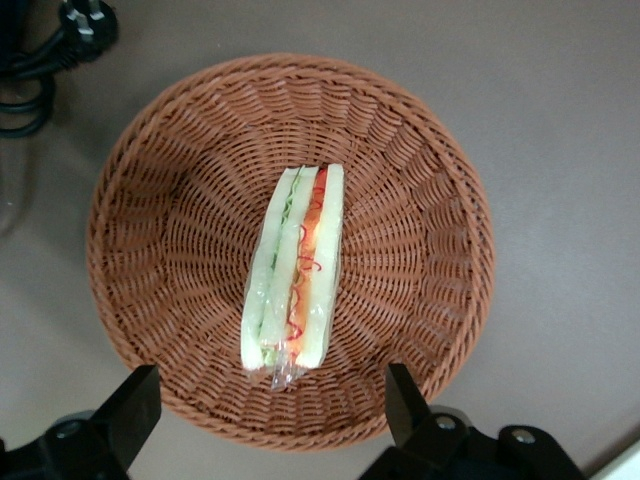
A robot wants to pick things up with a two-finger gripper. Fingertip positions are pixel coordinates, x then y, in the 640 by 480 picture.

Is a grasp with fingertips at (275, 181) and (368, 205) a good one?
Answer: No

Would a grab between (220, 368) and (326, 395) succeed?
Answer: No

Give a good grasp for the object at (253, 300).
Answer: [[229, 324], [351, 323]]

